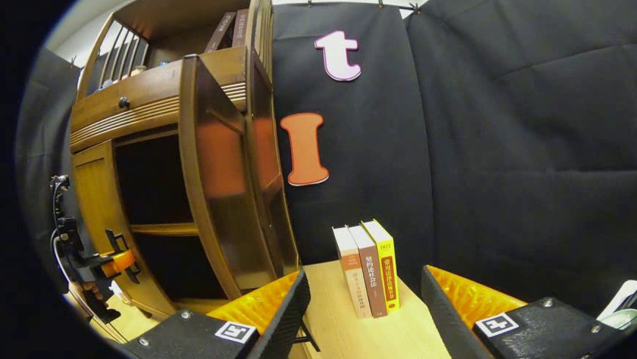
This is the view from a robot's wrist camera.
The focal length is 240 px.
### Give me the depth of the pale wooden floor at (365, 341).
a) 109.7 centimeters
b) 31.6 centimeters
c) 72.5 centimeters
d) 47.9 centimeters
d) 47.9 centimeters

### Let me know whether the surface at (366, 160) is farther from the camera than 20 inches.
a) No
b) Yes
b) Yes

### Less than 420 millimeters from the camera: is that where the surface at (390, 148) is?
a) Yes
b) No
b) No

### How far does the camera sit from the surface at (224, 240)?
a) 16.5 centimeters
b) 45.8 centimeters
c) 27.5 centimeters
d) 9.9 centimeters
a) 16.5 centimeters

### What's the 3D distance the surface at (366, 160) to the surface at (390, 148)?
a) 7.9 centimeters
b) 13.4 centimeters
b) 13.4 centimeters

